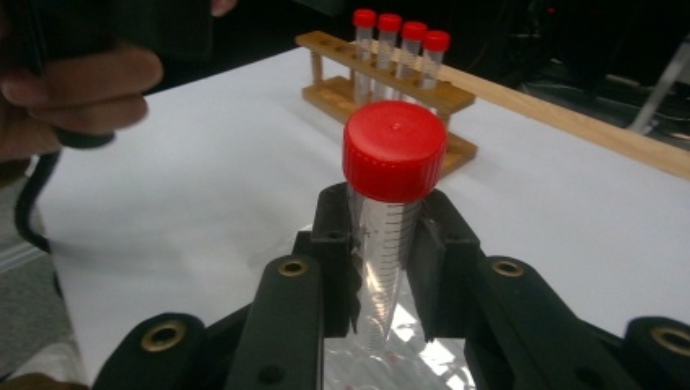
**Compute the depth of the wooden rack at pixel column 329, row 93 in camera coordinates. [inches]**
Approx. 19 in

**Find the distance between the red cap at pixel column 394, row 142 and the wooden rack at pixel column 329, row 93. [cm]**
Approx. 44 cm

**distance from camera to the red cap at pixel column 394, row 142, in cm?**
Approx. 6 cm

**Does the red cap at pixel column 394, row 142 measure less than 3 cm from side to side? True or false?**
True

